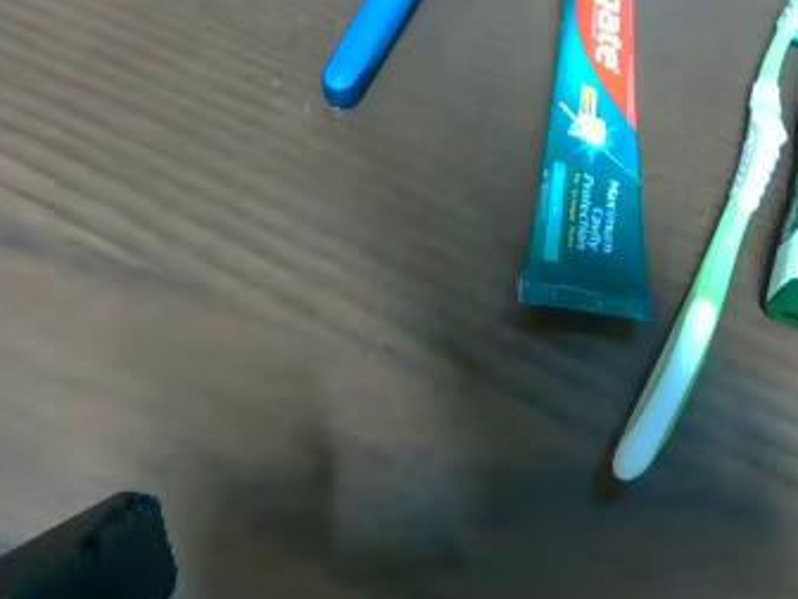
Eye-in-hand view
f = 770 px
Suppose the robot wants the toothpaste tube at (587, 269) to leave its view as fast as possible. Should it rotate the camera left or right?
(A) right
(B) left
(B)
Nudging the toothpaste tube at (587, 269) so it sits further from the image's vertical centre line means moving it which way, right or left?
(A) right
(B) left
(A)
